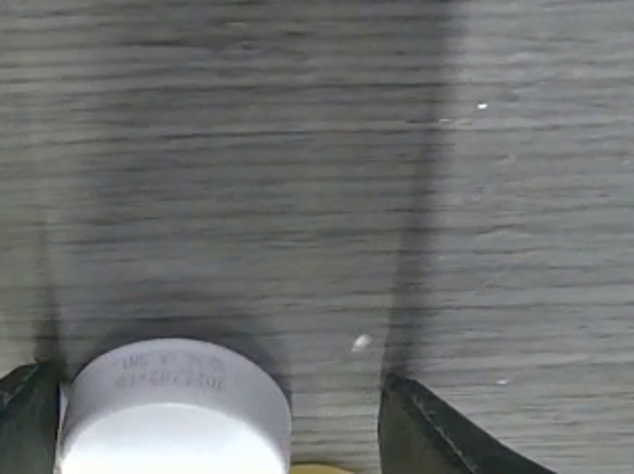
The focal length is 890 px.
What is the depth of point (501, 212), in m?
0.130
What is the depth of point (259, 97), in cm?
11.9
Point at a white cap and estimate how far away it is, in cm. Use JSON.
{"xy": [179, 413], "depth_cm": 13.8}
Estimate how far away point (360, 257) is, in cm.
13.5
